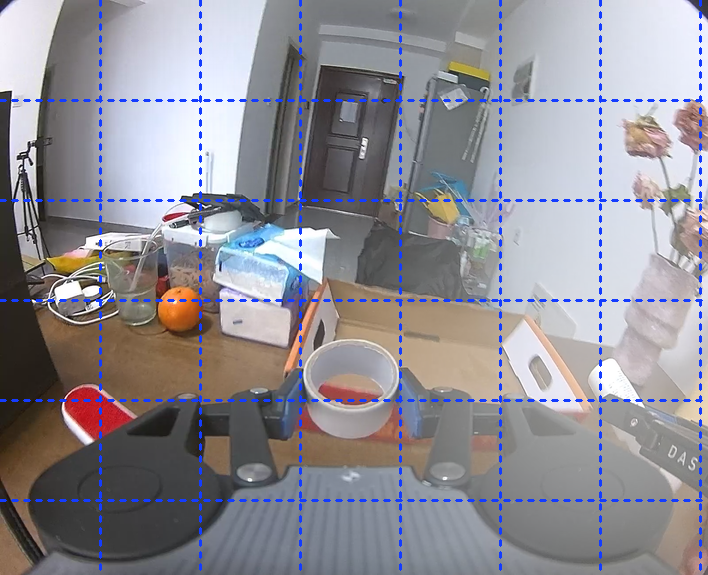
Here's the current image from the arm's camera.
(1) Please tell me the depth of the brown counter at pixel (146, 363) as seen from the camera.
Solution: ~1 ft
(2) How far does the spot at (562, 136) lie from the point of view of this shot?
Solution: ~4 ft
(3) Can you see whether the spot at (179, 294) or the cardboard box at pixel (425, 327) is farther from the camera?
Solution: the cardboard box at pixel (425, 327)
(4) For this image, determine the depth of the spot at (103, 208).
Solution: ~9 ft
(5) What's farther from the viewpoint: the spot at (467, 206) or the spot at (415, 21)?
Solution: the spot at (415, 21)
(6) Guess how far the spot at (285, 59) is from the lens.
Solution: ~9 ft
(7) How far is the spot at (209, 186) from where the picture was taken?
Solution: ~8 ft
